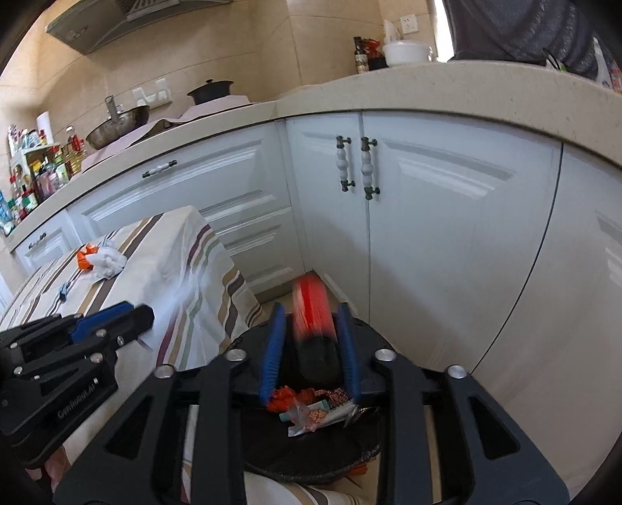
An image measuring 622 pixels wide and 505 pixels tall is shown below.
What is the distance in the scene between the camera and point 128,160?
0.512 metres

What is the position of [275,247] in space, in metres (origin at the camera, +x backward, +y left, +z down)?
(-0.904, 0.137, -0.014)

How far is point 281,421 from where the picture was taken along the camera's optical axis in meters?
0.329

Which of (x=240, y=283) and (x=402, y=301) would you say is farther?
(x=240, y=283)

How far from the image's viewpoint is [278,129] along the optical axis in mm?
693

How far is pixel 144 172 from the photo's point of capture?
565 mm

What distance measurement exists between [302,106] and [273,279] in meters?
0.672

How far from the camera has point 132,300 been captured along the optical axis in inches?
7.89

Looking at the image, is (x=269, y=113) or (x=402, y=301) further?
(x=269, y=113)

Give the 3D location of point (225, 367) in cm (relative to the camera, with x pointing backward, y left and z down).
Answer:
(-6.8, 2.8, 3.8)

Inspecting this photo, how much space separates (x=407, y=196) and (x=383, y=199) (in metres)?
0.064

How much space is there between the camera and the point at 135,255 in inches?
11.30

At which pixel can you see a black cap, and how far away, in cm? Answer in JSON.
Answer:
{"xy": [318, 361], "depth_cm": 10.1}

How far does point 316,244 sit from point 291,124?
42.4cm

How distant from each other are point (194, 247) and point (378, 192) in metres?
0.347

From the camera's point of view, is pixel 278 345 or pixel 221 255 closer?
pixel 278 345

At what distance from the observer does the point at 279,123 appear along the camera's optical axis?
0.684m

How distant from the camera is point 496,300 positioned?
0.825 ft
